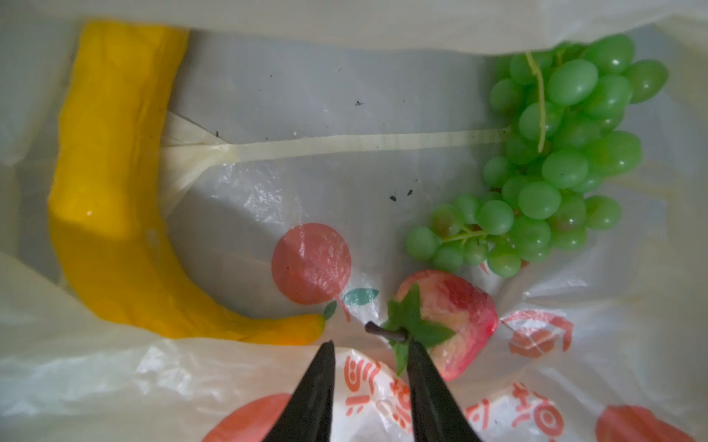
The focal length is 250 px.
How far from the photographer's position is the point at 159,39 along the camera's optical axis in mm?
97

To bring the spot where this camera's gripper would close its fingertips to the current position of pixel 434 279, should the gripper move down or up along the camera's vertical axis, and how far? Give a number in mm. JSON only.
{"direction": "up", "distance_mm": 19}

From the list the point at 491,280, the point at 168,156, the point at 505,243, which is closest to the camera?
the point at 168,156

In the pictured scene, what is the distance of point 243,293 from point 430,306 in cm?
9.7

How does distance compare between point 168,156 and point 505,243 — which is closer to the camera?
point 168,156

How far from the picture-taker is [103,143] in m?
0.090

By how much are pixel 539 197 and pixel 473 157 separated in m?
0.050

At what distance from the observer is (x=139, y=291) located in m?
0.097

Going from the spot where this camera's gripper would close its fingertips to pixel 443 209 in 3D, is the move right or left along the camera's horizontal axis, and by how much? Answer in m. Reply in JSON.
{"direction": "right", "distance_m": 0.045}

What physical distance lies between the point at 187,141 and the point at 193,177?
16mm

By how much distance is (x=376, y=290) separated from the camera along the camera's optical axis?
0.499ft

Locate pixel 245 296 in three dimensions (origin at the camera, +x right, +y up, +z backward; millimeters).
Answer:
(-66, -41, -132)

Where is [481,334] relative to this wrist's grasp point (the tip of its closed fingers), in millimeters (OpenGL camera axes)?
(57, -6, -30)

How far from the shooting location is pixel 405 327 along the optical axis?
0.116 m

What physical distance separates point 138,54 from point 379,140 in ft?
0.353

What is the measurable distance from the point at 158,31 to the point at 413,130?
0.402 feet

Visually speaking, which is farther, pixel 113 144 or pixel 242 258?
pixel 242 258

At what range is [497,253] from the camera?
14.6 cm

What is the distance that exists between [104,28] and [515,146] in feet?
0.621

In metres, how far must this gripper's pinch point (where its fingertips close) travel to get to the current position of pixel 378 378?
0.039

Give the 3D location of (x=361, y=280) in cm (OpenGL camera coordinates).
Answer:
(-0.4, -3.7, -14.9)

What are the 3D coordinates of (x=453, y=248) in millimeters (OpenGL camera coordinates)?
(49, -19, -145)

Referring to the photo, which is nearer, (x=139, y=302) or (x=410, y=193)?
(x=139, y=302)

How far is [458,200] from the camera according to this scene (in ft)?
0.493

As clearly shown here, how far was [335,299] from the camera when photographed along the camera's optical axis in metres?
0.145

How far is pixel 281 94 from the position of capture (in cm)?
12.7

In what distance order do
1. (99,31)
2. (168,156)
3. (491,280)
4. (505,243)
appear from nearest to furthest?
(99,31) < (168,156) < (505,243) < (491,280)
